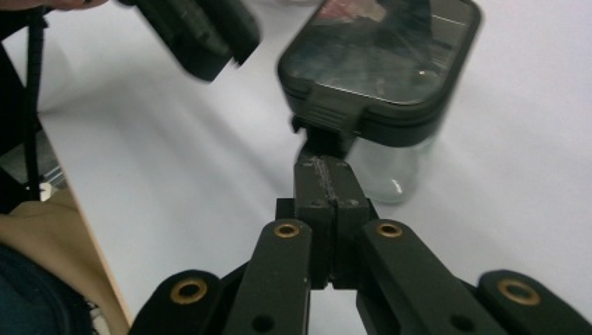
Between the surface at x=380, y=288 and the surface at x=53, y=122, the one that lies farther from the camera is the surface at x=53, y=122.
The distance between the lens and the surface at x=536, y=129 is 184 mm.
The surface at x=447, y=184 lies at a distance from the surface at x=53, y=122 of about 348 mm.
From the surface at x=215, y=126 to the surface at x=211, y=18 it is 113 mm.
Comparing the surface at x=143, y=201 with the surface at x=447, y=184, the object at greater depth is the surface at x=143, y=201.
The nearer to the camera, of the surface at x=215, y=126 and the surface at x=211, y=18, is the surface at x=211, y=18.
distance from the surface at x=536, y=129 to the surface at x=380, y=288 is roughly 185 mm
